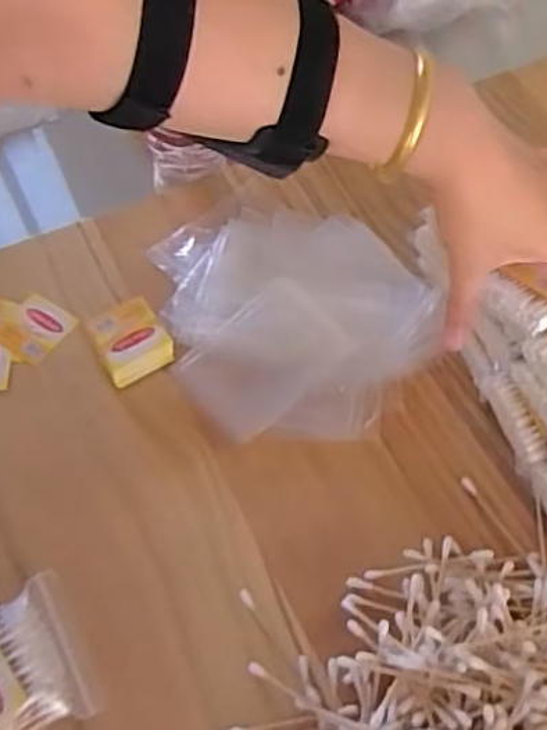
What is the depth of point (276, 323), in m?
0.50
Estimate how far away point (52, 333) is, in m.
0.51
